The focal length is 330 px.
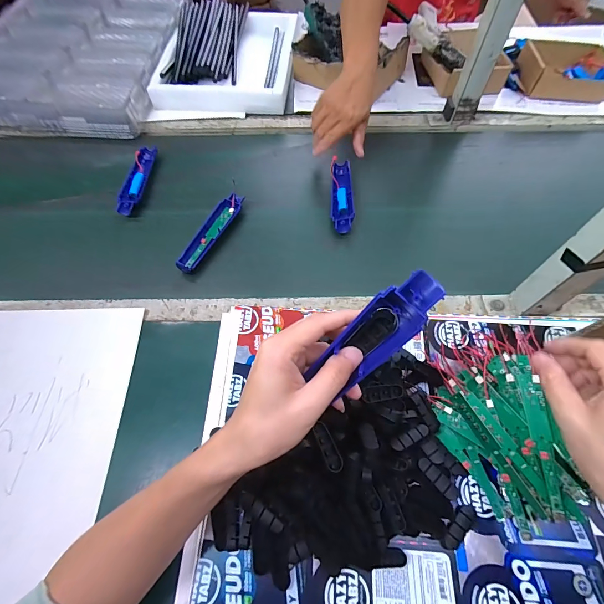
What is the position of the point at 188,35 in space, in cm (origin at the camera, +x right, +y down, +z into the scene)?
(-26.5, -62.3, 77.8)

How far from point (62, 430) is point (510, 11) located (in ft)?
2.952

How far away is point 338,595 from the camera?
12.87 inches

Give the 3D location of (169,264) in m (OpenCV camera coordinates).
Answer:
(-0.232, -0.066, 0.586)

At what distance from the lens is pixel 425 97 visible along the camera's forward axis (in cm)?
74.1

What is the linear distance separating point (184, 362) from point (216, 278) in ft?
0.526

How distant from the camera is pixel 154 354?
1.509 feet

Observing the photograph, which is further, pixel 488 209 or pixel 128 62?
pixel 128 62

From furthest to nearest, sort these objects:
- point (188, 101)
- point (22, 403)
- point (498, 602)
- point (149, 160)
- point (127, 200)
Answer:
point (188, 101), point (149, 160), point (127, 200), point (22, 403), point (498, 602)

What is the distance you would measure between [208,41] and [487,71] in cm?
60.1

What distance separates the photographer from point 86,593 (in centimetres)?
25.7

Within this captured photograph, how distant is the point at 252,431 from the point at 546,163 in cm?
72.7

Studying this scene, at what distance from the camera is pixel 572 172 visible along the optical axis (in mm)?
601

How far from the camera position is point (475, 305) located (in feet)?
1.626

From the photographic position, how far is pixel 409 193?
2.188 feet

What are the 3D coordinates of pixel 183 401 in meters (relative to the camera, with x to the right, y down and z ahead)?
(-0.153, 0.128, 0.430)

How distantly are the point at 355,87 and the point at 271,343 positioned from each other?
515 mm

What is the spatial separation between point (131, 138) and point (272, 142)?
0.971 ft

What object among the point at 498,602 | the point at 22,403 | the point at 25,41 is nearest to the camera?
the point at 498,602

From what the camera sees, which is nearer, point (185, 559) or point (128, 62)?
point (185, 559)

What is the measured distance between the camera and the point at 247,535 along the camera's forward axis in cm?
34.1

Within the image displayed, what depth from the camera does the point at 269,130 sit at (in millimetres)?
709
